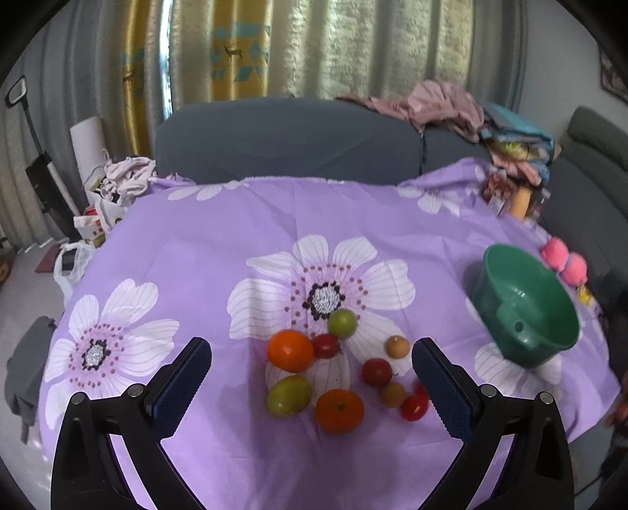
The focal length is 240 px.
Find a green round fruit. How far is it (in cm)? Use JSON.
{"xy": [342, 323], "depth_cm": 24.1}
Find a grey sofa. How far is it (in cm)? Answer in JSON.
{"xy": [290, 141], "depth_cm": 55.4}
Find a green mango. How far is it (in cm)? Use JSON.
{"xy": [289, 394], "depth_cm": 18.5}
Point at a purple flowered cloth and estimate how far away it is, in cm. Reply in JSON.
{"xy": [219, 275], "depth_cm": 30.6}
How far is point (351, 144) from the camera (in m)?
0.57
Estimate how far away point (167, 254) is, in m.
0.33
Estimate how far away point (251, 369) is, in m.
0.20
